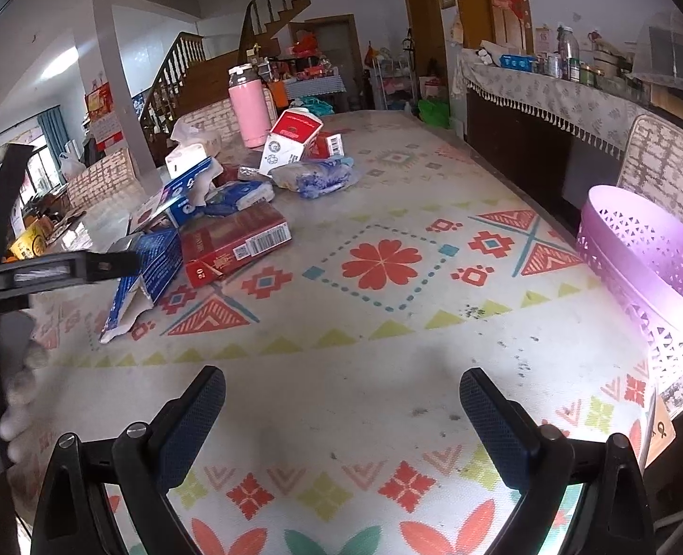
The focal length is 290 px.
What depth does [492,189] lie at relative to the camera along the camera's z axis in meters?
0.260

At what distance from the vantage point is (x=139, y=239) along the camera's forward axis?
22.8 centimetres

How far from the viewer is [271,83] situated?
2.364m

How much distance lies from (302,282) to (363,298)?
4.7 centimetres

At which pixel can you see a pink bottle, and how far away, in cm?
[249, 105], 48.5 cm

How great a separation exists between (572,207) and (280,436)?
6.493ft

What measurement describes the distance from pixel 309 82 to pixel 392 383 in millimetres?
3107

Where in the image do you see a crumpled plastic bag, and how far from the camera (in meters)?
[319, 171], 0.257 meters

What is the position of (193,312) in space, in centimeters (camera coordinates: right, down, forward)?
(-10.8, 2.5, 19.2)

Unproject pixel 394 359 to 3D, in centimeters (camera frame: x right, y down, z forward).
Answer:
(2.6, 4.1, 14.0)

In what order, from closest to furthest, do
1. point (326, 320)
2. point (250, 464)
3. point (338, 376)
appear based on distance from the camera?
1. point (250, 464)
2. point (338, 376)
3. point (326, 320)

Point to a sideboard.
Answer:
(560, 96)

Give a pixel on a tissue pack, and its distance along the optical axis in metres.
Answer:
[239, 198], 0.274 metres

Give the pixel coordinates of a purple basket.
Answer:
(654, 261)

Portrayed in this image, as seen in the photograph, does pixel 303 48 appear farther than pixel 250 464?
Yes

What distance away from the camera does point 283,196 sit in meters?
0.315

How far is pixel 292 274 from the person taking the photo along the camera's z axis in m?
0.205

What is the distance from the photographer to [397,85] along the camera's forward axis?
10.826 ft

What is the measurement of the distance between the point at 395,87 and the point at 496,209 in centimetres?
404.1

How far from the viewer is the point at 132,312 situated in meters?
0.192

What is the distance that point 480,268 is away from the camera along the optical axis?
0.583 feet

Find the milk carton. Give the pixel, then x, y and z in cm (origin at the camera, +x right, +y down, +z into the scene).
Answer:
[291, 141], at (-5.3, -14.3, 27.7)

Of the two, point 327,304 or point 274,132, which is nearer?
point 327,304
